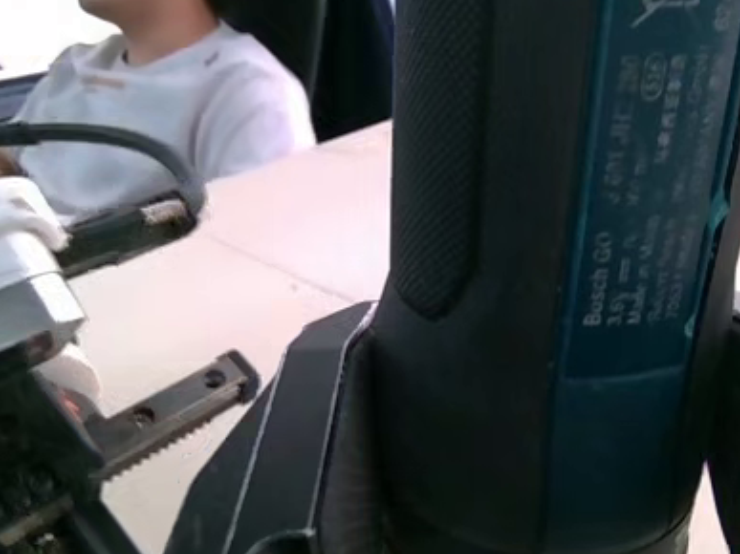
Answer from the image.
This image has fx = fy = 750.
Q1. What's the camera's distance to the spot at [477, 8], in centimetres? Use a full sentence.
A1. The spot at [477, 8] has a depth from the camera of 6.0 centimeters.

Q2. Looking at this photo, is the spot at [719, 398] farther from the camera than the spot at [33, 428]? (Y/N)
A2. N.

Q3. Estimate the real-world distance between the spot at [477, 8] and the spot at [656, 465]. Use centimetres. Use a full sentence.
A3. The segment joining the spot at [477, 8] and the spot at [656, 465] has a length of 4.6 centimeters.

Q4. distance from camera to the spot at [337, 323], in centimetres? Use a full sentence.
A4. The camera sees the spot at [337, 323] at a depth of 8.3 centimeters.

